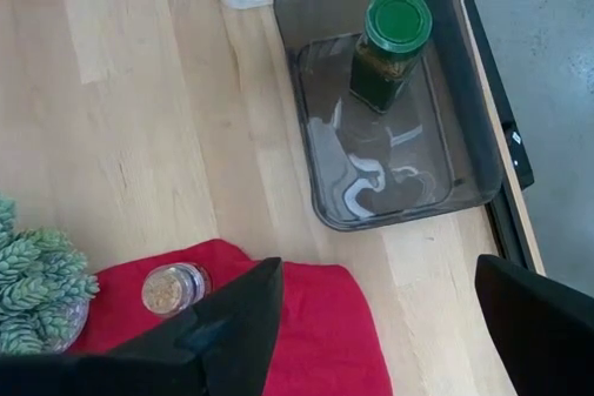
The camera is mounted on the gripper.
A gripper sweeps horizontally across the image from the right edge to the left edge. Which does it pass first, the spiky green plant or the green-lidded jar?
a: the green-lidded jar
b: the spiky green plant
a
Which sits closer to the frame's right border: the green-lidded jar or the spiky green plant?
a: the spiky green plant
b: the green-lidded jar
b
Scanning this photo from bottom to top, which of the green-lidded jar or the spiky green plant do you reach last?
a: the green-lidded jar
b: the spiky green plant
a
